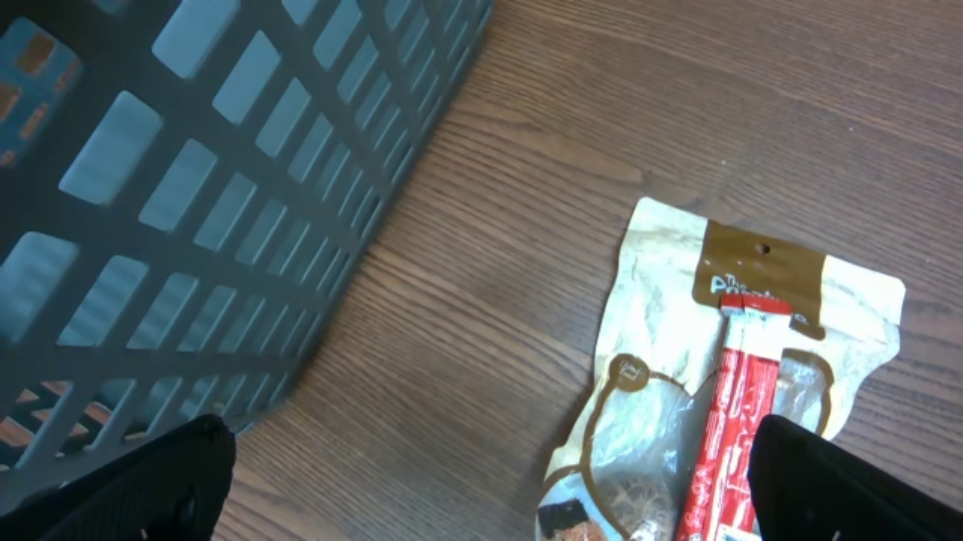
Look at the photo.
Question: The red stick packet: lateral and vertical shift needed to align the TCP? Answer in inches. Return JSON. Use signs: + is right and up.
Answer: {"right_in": 4.5, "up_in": -5.3}

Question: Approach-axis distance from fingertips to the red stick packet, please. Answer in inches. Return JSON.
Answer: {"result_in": 3.4}

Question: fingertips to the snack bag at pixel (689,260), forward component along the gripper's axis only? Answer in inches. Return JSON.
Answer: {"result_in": 7.6}

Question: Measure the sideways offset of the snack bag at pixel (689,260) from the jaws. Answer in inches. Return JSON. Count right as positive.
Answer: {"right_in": 4.8}

